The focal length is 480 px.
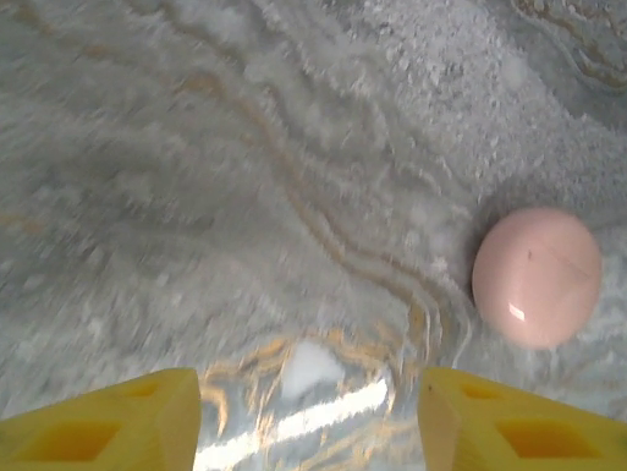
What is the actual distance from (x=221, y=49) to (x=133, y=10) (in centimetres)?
2.5

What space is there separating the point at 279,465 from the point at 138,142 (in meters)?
0.11

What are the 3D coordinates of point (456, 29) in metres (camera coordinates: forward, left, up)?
(0.162, -0.049, 0.070)

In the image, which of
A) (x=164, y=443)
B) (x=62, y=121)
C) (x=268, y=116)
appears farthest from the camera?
(x=268, y=116)

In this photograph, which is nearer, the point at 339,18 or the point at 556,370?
the point at 339,18

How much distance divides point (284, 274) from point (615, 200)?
148 mm

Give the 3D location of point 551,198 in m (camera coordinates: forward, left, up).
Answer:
(0.187, -0.092, 0.014)

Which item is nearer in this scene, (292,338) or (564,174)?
(292,338)

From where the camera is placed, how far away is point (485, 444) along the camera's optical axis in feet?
0.20

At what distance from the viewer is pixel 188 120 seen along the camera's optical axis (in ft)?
0.43

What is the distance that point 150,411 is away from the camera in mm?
70

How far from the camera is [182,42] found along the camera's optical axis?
0.418 ft

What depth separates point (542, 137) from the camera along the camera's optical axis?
0.18 metres

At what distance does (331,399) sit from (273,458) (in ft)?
0.08

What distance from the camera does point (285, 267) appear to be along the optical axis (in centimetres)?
14.6

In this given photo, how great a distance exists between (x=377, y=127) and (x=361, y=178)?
17 millimetres

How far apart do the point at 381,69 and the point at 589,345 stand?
145 millimetres

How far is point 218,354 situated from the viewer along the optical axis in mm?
140

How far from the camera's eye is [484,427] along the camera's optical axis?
0.07m

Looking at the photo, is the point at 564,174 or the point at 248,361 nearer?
the point at 248,361

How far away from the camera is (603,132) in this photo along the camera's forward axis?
0.20 meters

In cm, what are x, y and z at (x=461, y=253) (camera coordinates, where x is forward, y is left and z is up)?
(17.2, -5.2, -0.6)

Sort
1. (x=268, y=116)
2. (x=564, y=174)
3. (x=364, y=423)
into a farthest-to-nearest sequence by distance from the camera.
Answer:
1. (x=564, y=174)
2. (x=364, y=423)
3. (x=268, y=116)
